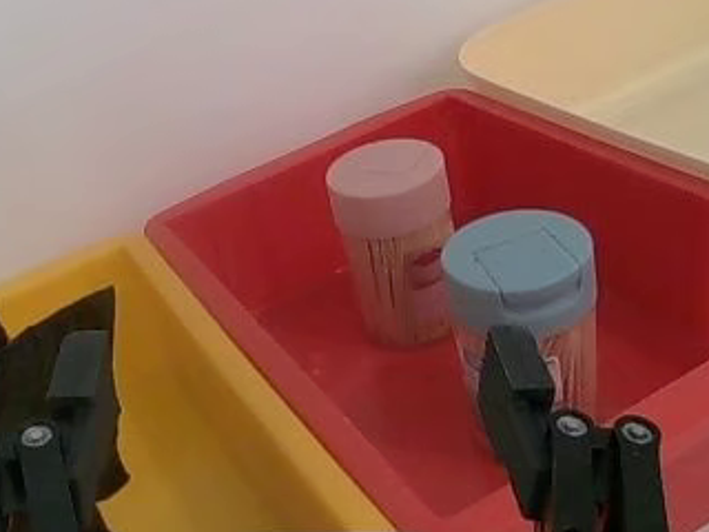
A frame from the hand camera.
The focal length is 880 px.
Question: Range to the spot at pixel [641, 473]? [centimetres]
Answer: 14.7

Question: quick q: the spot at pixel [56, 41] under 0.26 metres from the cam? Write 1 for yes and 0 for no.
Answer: 0

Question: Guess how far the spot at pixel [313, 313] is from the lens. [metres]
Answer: 0.441

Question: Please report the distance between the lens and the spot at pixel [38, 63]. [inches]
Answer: 16.1

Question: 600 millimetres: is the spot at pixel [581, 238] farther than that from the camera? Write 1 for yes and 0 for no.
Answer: 0

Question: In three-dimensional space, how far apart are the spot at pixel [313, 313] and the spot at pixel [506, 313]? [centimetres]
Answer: 17.0

